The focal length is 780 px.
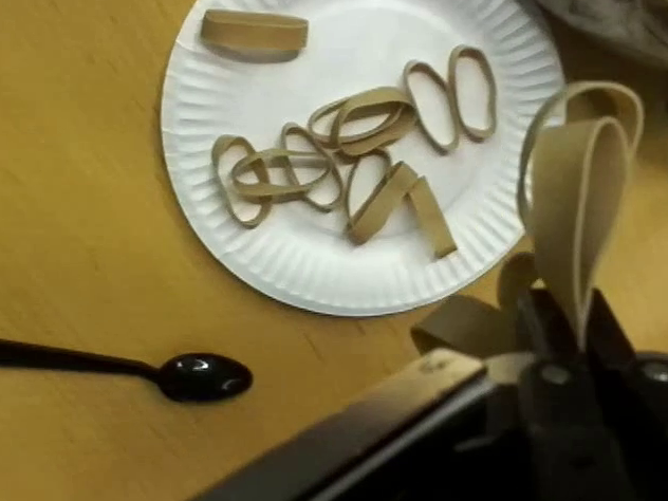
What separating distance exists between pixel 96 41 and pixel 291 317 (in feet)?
0.618

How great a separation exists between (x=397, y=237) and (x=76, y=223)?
182mm

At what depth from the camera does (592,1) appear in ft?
1.155

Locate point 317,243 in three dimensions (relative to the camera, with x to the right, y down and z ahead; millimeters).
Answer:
(-9, -4, 465)

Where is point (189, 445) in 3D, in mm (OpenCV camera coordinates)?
(-91, 126, 512)

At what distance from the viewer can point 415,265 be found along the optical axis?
1.548ft

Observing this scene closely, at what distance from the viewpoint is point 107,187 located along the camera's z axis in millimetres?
450

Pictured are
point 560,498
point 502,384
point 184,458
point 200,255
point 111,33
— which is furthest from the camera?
point 184,458

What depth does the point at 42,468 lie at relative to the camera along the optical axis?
20.09 inches

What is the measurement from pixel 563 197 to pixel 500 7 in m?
0.291

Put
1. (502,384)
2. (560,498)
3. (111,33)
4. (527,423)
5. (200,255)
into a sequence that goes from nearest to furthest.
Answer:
(560,498)
(527,423)
(502,384)
(111,33)
(200,255)

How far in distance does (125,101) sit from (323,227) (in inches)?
5.01

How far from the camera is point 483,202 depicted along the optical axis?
46.1cm

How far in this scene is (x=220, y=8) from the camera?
41.3 centimetres

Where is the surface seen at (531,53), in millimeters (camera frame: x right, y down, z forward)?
(110, -111, 425)

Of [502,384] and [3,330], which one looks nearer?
[502,384]

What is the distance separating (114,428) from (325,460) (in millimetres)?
429

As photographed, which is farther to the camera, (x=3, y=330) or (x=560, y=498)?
(x=3, y=330)

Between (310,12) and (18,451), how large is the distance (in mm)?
321

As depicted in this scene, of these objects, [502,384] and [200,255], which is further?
[200,255]

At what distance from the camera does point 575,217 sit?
152 millimetres

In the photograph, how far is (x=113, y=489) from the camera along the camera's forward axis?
1.707ft

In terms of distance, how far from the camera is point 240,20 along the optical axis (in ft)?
1.337
